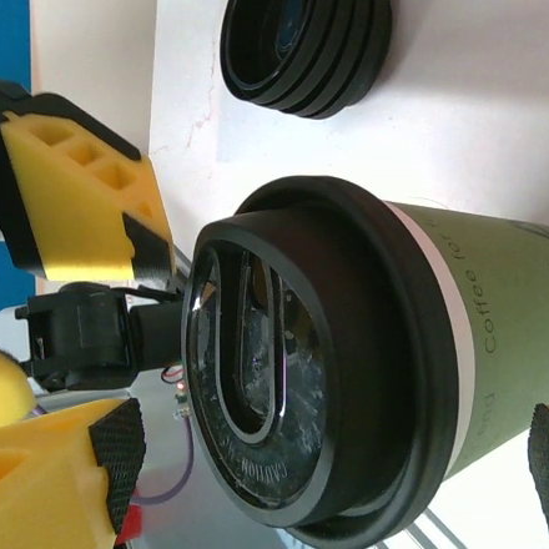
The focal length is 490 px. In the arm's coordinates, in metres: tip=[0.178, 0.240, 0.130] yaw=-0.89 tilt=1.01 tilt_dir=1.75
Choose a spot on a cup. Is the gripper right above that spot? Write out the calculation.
Cup: at (372, 342)
Spot straight below the gripper: (336, 424)
Gap right in the picture ≈ 0.007 m
Gap up in the picture ≈ 0.017 m
Picture right, in the arm's axes = (cos(yaw), sin(yaw)) = (cos(-0.89), sin(-0.89)) = (0.629, -0.777)
Picture up, in the arm's axes = (-sin(yaw), cos(yaw)) = (0.777, 0.629)
Move = gap right × picture right + gap up × picture up = 0.007 × (0.629, -0.777) + 0.017 × (0.777, 0.629) = (0.018, 0.005) m
Target = tip + move = (0.178, 0.240) + (0.018, 0.005) = (0.196, 0.245) m
Distance to move = √(0.018² + 0.005²) = 0.019 m
Lined up (within 0.02 m)? 0.019 < 0.02, so yes
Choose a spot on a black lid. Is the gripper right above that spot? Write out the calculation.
Black lid: at (322, 356)
Spot straight below the gripper: (336, 424)
Gap right in the picture ≈ 0.003 m
Gap up in the picture ≈ 0.015 m
Picture right, in the arm's axes = (cos(yaw), sin(yaw)) = (cos(-0.89), sin(-0.89)) = (0.629, -0.777)
Picture up, in the arm's axes = (-sin(yaw), cos(yaw)) = (0.777, 0.629)
Move = gap right × picture right + gap up × picture up = 0.003 × (0.629, -0.777) + 0.015 × (0.777, 0.629) = (0.014, 0.007) m
Target = tip + move = (0.178, 0.240) + (0.014, 0.007) = (0.192, 0.247) m
Distance to move = √(0.014² + 0.007²) = 0.016 m
Lined up (within 0.02 m)? 0.016 < 0.02, so yes
